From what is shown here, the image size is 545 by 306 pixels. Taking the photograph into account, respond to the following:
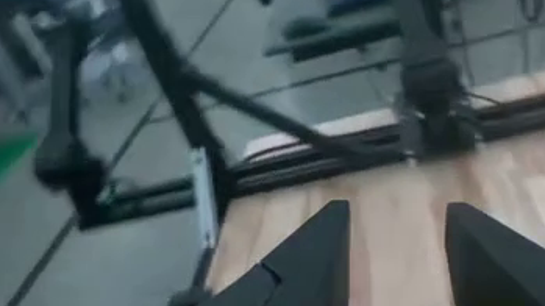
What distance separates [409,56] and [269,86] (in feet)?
8.41

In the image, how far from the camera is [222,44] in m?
4.53

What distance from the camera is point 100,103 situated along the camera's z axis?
14.019 feet

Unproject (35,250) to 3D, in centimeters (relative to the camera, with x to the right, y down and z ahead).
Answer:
(-115.4, 47.8, 272.5)

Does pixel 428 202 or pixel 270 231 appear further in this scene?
pixel 270 231

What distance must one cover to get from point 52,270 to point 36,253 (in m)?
0.22

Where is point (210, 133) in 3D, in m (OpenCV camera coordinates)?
(-0.093, -0.031, 0.813)

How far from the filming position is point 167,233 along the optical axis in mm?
2422

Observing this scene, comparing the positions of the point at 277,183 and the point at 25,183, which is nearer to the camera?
the point at 277,183

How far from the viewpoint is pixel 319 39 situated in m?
1.21

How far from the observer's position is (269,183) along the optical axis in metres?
0.85

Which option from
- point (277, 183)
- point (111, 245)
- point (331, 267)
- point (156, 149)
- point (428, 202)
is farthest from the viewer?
point (156, 149)

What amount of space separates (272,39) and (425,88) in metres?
0.63

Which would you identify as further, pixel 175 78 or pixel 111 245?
pixel 111 245

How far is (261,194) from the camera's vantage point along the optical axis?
2.801 ft

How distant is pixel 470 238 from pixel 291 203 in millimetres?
719

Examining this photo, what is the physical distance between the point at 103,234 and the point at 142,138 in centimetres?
97.5

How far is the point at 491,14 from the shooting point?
131.16 inches

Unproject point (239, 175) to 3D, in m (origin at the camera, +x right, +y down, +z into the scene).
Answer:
(-0.053, 0.038, 0.892)

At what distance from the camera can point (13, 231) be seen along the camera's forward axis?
9.755ft

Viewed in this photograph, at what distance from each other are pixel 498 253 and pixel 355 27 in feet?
3.85

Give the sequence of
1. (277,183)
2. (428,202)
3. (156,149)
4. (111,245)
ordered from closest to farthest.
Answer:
(428,202)
(277,183)
(111,245)
(156,149)

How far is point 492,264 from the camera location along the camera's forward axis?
0.07m
